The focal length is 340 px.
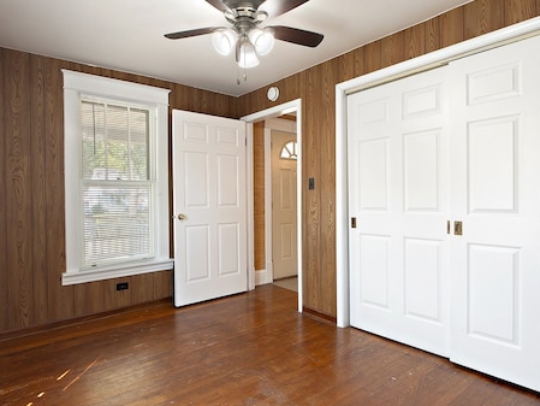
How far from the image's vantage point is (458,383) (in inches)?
90.0

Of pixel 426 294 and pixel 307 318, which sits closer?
pixel 426 294

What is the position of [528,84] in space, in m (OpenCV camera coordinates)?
(1.62, -0.74, 2.16)

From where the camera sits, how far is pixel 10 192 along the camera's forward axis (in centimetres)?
307

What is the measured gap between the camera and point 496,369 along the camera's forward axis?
233 centimetres

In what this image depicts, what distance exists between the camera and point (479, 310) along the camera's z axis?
2414mm

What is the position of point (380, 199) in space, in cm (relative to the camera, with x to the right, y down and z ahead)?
(98, -3, 305)

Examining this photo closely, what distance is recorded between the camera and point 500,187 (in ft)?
7.55

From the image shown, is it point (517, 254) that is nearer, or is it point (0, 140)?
point (517, 254)

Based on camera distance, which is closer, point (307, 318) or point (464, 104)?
point (464, 104)

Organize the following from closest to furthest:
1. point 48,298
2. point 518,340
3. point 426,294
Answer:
1. point 518,340
2. point 426,294
3. point 48,298

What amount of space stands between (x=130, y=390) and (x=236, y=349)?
859 millimetres

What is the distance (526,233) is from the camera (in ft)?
7.21

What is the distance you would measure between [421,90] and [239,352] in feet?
8.33

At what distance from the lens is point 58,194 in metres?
3.32

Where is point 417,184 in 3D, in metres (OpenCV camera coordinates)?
(1.19, -0.15, 2.78)

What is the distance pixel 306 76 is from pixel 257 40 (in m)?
1.58

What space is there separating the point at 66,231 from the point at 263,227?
2.50m

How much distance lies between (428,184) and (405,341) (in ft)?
4.29

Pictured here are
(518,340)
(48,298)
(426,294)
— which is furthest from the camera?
(48,298)

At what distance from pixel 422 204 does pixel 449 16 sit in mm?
1405

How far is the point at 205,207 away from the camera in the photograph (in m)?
4.10

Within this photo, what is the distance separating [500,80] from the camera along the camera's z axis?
228cm
